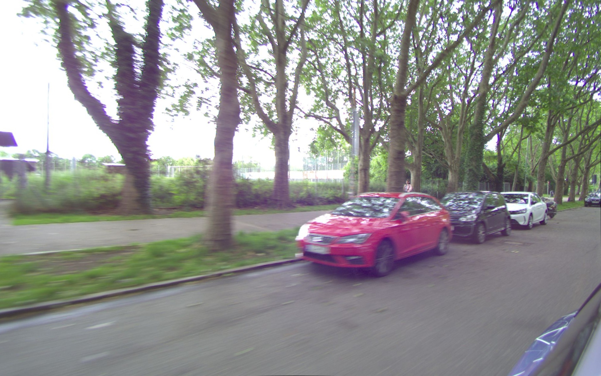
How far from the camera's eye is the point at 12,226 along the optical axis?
28.9ft

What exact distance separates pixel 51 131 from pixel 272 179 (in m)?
10.3

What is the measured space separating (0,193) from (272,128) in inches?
563

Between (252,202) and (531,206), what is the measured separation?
41.6ft

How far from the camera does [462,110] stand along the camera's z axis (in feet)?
102

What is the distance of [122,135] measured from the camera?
11.7m

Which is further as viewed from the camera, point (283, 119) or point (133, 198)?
point (283, 119)

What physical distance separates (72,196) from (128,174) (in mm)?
2181

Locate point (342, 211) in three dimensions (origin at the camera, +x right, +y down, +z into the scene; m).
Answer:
(1.02, 0.58, 6.86)

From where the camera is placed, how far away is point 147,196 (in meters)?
12.3

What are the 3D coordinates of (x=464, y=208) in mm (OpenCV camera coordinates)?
(4966, 680, 9190)

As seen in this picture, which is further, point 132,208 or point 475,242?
point 132,208

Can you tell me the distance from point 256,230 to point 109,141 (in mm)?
6869

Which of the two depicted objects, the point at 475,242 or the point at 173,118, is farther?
the point at 173,118

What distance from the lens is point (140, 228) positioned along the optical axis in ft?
30.5

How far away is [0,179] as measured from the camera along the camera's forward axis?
628 inches

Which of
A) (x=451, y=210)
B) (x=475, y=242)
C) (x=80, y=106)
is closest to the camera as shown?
(x=451, y=210)

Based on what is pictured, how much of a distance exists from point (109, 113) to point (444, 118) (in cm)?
3767

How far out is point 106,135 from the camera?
37.5ft

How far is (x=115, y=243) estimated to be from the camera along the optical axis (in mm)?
6992

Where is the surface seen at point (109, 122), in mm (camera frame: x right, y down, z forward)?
(-6849, -2175, 11404)

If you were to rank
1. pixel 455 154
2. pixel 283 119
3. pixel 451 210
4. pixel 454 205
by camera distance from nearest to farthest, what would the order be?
pixel 451 210, pixel 454 205, pixel 283 119, pixel 455 154

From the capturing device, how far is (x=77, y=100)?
1088cm
